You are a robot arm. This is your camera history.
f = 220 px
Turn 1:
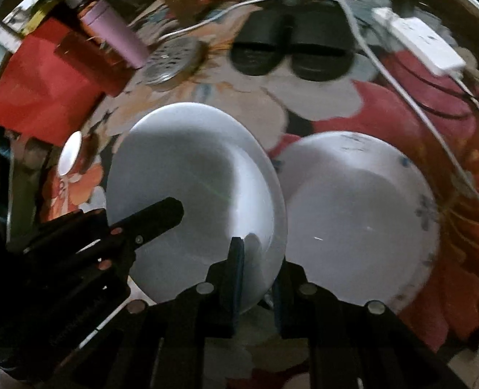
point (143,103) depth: 0.409m
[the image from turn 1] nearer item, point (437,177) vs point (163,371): point (163,371)
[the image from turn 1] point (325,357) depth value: 0.045m
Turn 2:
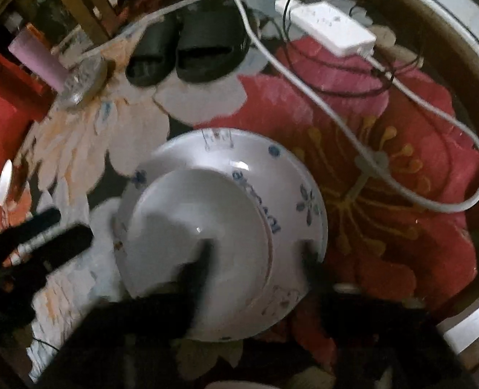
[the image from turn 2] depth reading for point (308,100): 0.256m
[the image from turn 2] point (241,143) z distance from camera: 0.206m
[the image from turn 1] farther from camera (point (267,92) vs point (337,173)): point (267,92)
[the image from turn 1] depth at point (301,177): 0.222m
